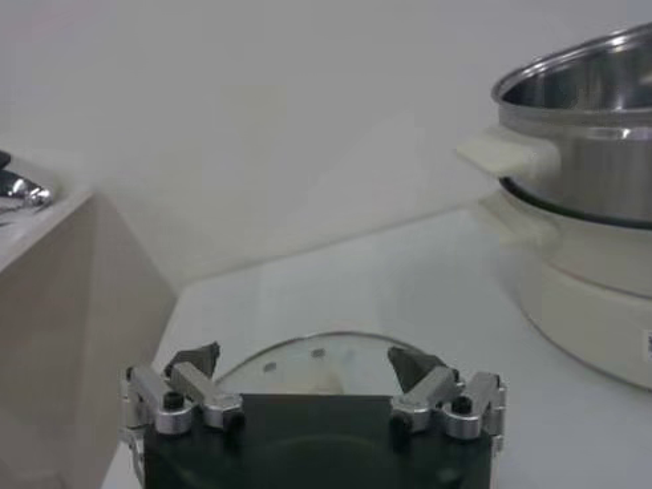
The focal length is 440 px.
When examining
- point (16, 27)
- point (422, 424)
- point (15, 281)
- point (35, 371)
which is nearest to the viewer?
point (422, 424)

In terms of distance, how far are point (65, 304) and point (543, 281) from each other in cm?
72.7

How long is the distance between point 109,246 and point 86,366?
0.27m

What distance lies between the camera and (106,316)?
29.06 inches

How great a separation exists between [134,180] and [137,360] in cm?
34.9

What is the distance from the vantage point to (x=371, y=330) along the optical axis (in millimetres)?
495

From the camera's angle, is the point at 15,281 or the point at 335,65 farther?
the point at 15,281

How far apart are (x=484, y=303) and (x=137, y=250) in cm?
52.2

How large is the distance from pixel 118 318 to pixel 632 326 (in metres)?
0.72

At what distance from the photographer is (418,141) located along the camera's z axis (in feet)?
2.10

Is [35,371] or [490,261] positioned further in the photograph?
[35,371]

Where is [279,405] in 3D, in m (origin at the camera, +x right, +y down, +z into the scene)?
(-0.017, 0.059, 0.160)

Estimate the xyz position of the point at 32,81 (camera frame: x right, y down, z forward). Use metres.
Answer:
(-0.408, -0.227, 0.572)

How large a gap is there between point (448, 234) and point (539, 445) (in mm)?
333

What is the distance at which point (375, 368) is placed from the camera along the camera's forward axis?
0.43m

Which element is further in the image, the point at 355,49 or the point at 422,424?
the point at 355,49

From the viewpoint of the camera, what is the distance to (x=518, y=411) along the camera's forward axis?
1.196ft

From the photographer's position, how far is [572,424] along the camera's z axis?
343 mm

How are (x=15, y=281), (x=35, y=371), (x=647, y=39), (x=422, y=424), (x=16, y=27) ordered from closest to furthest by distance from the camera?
(x=422, y=424) → (x=647, y=39) → (x=16, y=27) → (x=15, y=281) → (x=35, y=371)

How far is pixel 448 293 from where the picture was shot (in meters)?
0.52

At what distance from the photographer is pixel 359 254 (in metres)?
0.64

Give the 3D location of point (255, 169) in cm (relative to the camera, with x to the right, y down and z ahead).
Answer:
(-10.6, -11.1, 64.5)

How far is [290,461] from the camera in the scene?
127 millimetres
